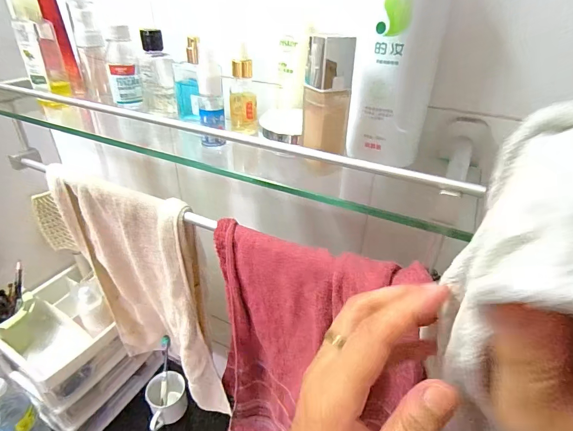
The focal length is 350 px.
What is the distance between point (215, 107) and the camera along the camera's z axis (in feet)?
1.09

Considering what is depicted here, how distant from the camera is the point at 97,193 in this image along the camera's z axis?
1.433 ft

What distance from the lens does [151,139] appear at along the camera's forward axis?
49.1 centimetres

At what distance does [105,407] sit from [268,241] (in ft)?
2.13

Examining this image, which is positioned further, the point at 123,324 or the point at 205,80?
the point at 123,324

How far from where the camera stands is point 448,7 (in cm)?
26.5

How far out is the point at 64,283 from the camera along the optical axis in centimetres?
73.9

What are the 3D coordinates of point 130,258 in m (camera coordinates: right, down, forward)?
(-0.223, 0.062, 0.504)

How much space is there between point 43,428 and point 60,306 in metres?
0.24

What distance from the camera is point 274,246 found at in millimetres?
346

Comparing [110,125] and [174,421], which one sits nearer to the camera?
[110,125]

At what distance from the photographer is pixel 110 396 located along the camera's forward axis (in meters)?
0.74

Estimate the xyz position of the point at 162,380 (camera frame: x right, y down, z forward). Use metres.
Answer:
(-0.259, 0.343, 0.737)

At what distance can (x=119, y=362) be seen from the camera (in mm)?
728

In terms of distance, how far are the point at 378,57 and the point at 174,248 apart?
0.29 m

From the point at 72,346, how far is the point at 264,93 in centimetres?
59.6

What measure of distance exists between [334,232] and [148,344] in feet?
1.59

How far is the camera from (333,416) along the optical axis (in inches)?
6.64

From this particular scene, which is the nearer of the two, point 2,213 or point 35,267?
point 2,213

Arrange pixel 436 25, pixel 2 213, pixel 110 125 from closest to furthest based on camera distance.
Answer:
pixel 436 25, pixel 110 125, pixel 2 213

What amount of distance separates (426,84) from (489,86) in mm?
62

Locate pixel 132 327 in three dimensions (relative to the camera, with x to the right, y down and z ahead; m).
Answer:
(-0.290, 0.210, 0.666)

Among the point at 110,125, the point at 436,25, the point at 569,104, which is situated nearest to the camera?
the point at 569,104
